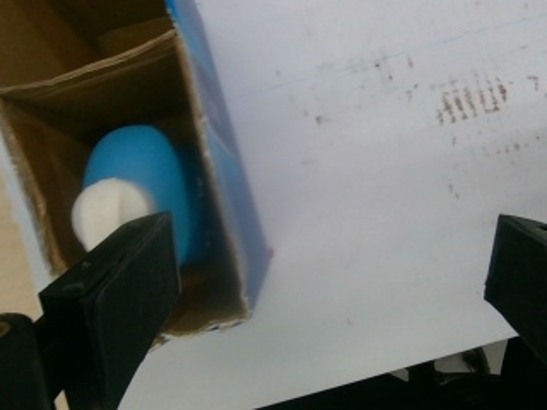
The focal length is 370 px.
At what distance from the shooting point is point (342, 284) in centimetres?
35.8

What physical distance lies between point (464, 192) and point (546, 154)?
0.295ft

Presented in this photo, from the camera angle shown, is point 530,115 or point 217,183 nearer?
point 217,183

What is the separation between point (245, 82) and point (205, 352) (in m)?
0.26

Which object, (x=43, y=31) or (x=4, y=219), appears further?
(x=4, y=219)

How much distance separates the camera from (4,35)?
0.702ft

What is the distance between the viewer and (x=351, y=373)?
36.3 cm

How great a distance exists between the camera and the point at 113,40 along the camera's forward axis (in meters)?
0.35

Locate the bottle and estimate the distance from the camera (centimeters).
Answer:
(137, 183), 17.9 centimeters

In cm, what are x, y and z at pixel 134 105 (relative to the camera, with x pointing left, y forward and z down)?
(10.0, 27.3, -7.2)

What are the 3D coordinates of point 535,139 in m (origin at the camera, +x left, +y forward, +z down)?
(-0.257, 0.346, -0.064)

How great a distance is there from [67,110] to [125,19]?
0.15 meters

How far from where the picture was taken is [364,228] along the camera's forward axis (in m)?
0.35

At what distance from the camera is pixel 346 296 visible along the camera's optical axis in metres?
0.36

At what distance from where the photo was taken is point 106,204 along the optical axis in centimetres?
15.9

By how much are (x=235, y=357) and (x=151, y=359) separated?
81 millimetres

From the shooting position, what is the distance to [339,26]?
0.35m

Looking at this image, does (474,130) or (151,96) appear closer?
(151,96)
